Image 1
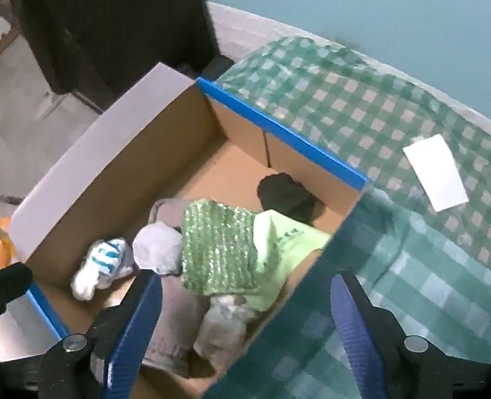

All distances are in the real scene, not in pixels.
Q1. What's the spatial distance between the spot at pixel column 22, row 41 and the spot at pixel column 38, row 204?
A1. 2.43 meters.

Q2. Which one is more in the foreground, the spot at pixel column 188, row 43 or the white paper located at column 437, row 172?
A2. The white paper located at column 437, row 172.

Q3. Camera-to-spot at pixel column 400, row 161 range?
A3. 0.77 meters.

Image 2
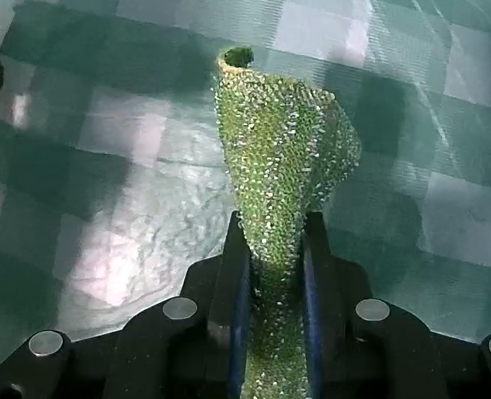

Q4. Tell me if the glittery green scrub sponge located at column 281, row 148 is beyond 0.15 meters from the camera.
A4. No.

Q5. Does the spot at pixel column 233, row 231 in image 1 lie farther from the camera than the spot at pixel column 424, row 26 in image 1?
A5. No.

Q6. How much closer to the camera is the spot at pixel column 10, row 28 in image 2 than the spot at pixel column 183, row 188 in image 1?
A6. 0.26 meters.

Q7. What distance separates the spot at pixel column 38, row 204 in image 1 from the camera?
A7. 0.46 meters.

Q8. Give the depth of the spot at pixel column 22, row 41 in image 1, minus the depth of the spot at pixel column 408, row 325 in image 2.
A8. 1.94 meters.

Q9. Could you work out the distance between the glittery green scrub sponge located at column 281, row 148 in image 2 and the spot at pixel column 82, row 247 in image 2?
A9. 0.11 meters.

